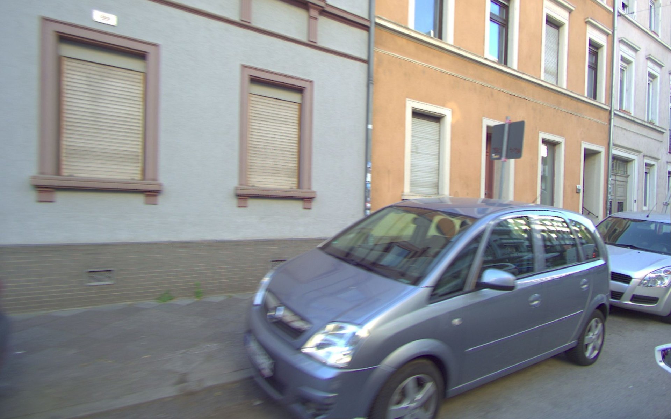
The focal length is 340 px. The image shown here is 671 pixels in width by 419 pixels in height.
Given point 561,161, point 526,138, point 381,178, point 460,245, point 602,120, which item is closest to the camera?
point 460,245

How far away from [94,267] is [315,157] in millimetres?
3657

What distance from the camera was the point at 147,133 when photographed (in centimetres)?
486

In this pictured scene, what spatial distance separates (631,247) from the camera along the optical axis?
5661mm

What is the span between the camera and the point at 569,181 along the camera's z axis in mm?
10921

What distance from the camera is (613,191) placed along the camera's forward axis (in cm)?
1309

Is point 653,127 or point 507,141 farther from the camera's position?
point 653,127

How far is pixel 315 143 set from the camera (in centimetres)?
621

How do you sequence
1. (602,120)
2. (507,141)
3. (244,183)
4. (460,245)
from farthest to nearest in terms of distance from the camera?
1. (602,120)
2. (507,141)
3. (244,183)
4. (460,245)

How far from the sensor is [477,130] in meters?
8.55

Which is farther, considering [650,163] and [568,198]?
[650,163]

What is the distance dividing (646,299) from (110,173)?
8001mm

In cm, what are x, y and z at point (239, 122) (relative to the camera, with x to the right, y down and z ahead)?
(-159, -138, 554)

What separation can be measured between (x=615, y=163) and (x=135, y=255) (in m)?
16.6

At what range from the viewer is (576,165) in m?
11.1

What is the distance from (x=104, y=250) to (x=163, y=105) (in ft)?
6.83

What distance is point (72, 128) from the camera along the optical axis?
452cm

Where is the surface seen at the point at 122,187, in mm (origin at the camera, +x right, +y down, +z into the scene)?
(-2931, -321, 4678)

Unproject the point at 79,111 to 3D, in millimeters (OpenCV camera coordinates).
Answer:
(-3454, -1290, 4599)

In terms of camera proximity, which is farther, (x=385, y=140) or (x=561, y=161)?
(x=561, y=161)

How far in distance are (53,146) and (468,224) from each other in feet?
16.8

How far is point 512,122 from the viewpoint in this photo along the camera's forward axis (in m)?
5.70

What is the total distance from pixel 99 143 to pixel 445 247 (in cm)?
473
